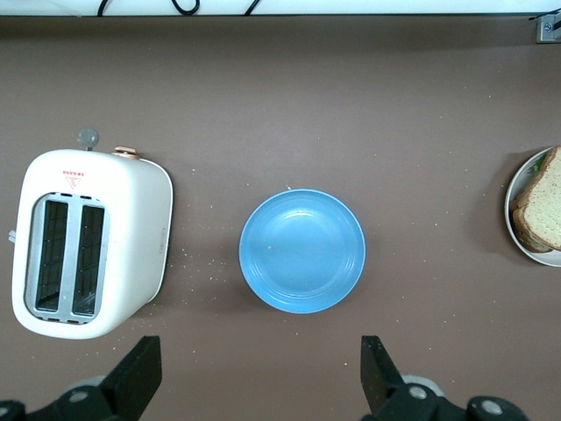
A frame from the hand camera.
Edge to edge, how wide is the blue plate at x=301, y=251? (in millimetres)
199 mm
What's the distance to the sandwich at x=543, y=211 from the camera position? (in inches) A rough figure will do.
20 in
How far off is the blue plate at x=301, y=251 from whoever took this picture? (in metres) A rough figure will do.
0.55 m
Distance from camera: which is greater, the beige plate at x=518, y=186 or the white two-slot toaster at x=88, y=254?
The beige plate
